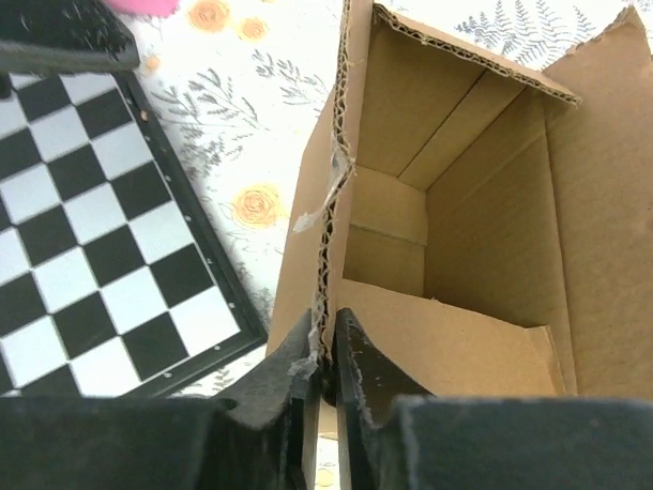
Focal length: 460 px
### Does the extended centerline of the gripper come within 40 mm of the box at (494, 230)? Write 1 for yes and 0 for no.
0

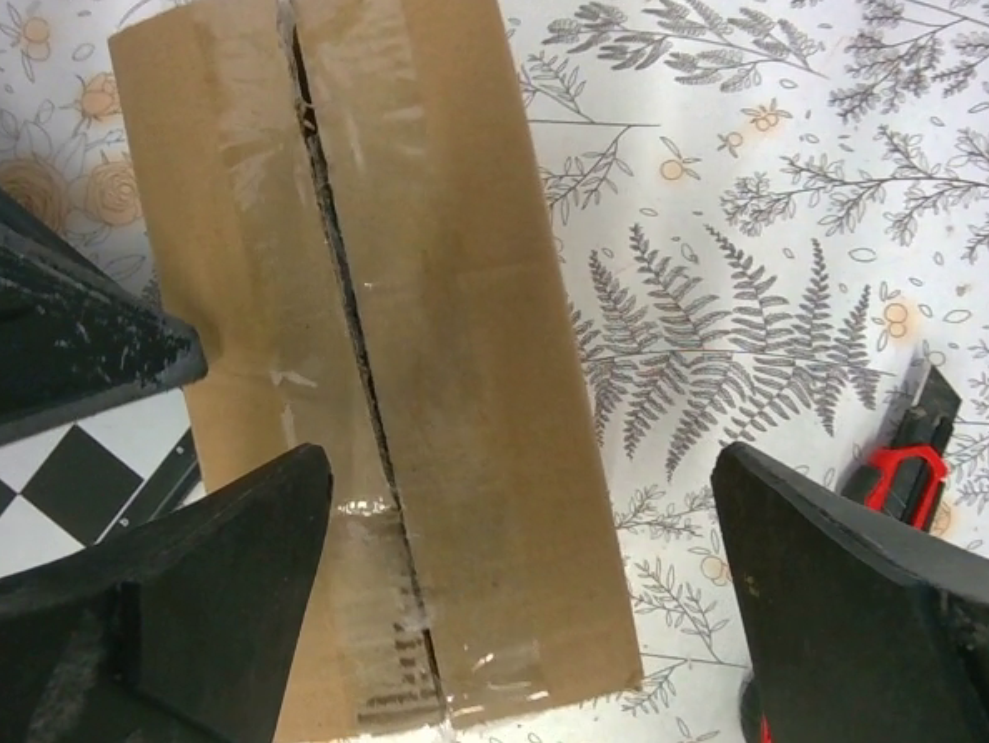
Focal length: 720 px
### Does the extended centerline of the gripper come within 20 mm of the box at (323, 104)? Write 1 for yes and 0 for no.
0

